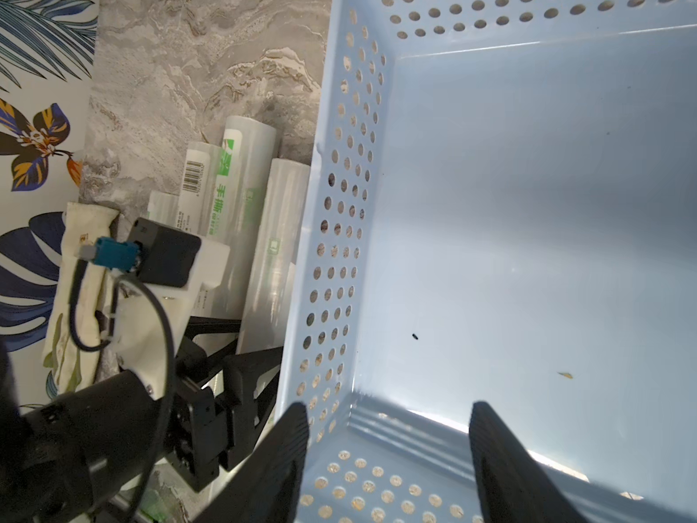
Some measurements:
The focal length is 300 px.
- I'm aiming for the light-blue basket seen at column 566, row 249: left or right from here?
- Right.
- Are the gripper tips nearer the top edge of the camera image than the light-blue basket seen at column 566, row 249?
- No.
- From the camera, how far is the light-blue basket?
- 20.3 centimetres.
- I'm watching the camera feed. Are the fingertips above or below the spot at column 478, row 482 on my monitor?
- Above.
